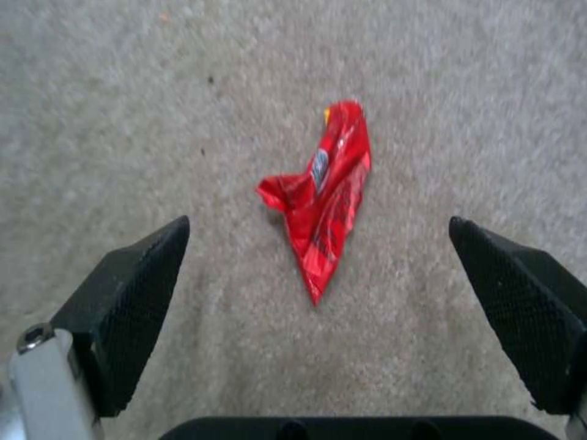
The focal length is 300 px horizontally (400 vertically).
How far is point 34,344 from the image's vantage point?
64 millimetres

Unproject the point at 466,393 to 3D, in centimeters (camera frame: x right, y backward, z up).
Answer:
(8.2, -14.1, -6.2)

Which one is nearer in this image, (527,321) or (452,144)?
(527,321)

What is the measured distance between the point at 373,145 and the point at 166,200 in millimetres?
114

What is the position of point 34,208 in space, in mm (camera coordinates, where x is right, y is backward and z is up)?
(-137, -154, 5)

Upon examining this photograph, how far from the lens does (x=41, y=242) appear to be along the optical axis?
0.493 ft

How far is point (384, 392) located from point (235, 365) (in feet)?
0.235

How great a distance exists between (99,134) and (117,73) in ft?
0.098

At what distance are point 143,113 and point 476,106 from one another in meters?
0.191

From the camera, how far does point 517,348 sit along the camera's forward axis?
8.5cm

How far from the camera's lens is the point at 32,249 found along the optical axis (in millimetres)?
149

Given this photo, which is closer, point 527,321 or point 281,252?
point 527,321

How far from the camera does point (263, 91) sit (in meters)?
0.170

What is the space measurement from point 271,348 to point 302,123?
92 mm

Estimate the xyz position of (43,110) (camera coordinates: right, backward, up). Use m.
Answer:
(-0.142, -0.164, 0.047)

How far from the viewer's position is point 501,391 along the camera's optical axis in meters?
0.142

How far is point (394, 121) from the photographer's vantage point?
6.61 inches

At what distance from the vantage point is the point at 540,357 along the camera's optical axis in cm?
7.7

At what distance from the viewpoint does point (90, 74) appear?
0.169 m

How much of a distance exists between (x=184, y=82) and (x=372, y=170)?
0.114m
